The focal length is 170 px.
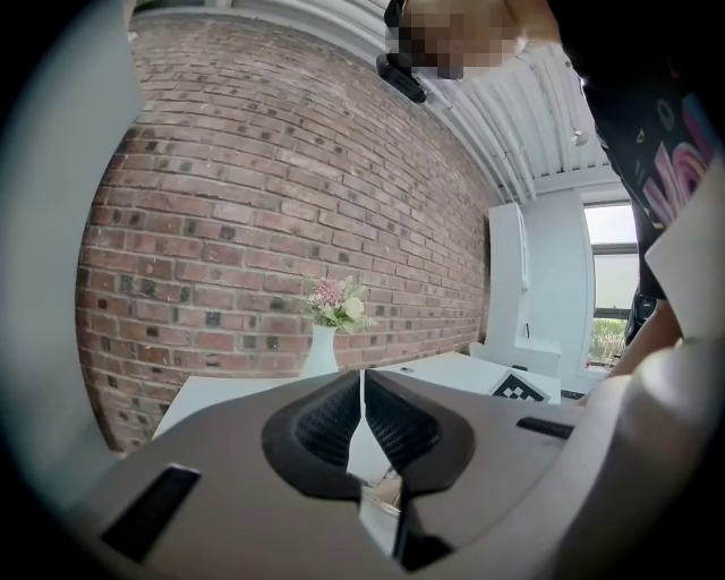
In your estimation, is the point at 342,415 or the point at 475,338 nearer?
the point at 342,415

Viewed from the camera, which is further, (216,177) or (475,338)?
(475,338)

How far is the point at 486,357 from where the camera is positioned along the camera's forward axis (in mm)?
1188

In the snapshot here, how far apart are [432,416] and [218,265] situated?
0.553 meters

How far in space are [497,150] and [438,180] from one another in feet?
3.865

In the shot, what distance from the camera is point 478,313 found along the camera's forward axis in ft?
4.309

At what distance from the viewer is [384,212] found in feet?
2.334

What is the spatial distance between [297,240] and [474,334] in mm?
1488

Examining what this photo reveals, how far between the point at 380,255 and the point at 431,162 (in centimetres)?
82.4

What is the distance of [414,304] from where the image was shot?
32.20 inches

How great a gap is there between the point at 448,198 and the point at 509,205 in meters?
0.788

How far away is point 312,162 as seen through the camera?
0.526 metres

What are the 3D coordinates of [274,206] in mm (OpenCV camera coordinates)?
(-271, -250, 469)

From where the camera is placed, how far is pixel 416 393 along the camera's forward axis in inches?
2.62

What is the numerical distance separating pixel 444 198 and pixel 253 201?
109.4cm

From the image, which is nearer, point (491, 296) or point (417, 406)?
point (417, 406)

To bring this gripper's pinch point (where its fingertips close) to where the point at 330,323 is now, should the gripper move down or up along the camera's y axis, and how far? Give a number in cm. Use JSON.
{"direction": "down", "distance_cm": 2.8}

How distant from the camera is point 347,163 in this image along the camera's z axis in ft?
1.984

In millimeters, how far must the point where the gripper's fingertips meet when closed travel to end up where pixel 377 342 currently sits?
614

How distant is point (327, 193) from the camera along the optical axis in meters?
0.564

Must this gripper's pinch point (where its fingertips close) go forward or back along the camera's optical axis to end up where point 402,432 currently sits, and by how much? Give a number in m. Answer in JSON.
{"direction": "back", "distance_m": 0.047}

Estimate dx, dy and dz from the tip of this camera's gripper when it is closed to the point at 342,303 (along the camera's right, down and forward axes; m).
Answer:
(-0.050, -0.020, 0.252)

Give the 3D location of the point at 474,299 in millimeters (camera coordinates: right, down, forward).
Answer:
(905, 99, 1247)

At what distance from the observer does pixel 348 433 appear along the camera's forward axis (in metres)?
0.082

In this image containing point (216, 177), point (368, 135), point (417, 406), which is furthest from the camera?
point (368, 135)

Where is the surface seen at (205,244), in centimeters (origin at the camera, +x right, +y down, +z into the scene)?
(-43.1, -12.0, 36.8)

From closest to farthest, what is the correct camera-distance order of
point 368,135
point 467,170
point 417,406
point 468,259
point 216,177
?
point 417,406 < point 216,177 < point 368,135 < point 468,259 < point 467,170
